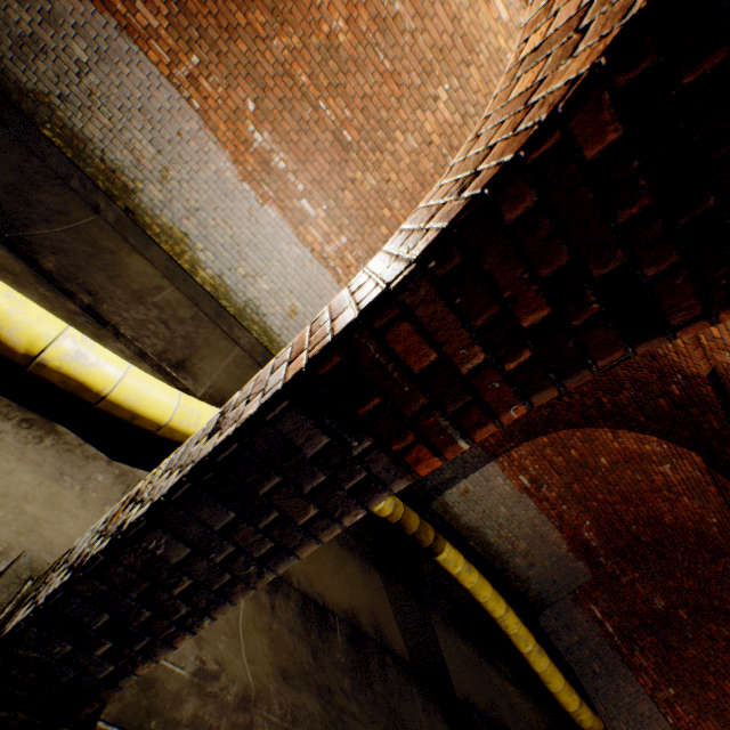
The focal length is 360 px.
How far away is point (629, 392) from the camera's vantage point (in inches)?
223

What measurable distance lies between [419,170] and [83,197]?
4.52 m

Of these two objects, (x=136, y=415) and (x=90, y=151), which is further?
(x=90, y=151)

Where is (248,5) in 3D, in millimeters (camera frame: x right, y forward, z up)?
(-1374, 4289, 4229)

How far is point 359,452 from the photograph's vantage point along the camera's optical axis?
3.34ft

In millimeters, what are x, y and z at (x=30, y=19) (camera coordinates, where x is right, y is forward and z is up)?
(-3970, 4328, 4091)

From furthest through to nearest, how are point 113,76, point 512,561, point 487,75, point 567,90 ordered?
point 512,561, point 113,76, point 487,75, point 567,90

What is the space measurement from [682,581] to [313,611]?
8.64 metres

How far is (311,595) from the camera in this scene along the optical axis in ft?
13.1

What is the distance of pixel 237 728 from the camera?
205 cm

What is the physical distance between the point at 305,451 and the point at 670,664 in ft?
35.5

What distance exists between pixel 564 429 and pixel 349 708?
5721 mm

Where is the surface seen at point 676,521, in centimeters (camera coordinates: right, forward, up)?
(632, 739, -318)

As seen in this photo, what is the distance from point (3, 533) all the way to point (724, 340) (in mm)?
5613

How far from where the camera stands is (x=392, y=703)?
3.61 metres

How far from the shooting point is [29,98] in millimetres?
4582

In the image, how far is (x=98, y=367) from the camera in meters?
2.76

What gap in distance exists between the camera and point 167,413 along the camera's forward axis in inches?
122

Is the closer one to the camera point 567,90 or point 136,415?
point 567,90

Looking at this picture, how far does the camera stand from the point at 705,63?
0.66 meters

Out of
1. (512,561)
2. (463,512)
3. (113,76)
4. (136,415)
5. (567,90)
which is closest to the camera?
(567,90)

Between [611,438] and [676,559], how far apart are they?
397 cm

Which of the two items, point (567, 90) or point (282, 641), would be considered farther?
point (282, 641)
